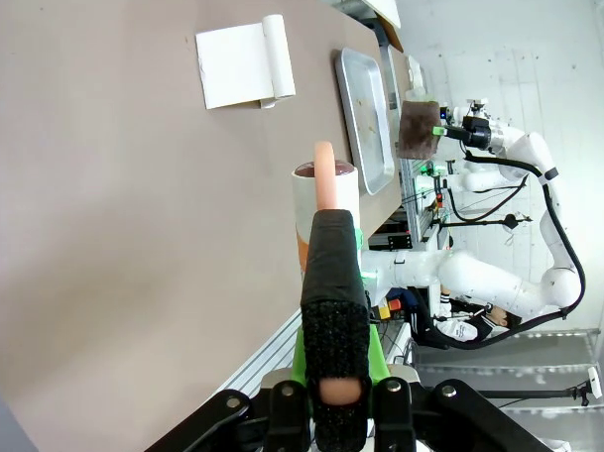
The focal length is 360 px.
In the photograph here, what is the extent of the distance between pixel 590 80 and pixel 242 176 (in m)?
3.742

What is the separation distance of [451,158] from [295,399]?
3188 mm

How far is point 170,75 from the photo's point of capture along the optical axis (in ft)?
1.215

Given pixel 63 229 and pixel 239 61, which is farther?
pixel 239 61

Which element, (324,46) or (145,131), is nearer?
(145,131)

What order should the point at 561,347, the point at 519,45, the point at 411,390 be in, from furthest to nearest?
the point at 561,347 → the point at 519,45 → the point at 411,390

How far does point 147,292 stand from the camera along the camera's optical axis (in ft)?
1.120

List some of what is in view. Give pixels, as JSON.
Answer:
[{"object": "roller", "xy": [322, 188]}]

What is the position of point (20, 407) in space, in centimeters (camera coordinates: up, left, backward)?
(-14.9, 23.5, -20.4)

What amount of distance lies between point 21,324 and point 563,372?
4.136m

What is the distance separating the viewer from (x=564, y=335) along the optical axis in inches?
129.30

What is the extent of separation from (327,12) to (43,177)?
0.741 meters

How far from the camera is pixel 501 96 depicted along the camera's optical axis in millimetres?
2985

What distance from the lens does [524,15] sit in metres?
2.586

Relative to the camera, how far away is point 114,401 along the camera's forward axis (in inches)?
11.40

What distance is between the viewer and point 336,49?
30.81 inches

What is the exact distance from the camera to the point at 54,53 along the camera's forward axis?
9.61 inches

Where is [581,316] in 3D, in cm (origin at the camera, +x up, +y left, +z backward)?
(-102.6, -319.2, -313.9)
